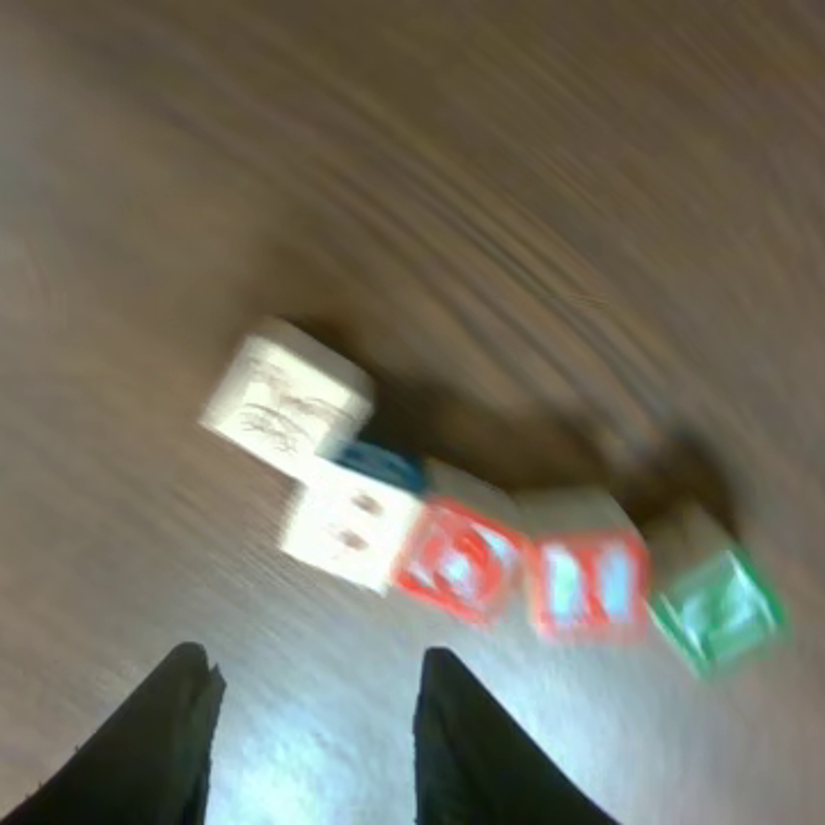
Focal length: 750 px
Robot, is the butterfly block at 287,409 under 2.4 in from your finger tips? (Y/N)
N
